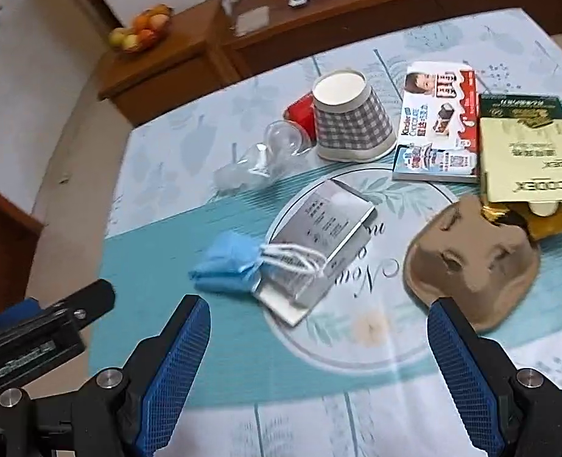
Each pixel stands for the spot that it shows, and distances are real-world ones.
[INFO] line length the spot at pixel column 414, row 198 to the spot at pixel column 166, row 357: 11.8 in
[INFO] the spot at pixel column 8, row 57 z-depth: 77.9 in
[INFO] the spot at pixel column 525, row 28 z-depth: 15.4 in
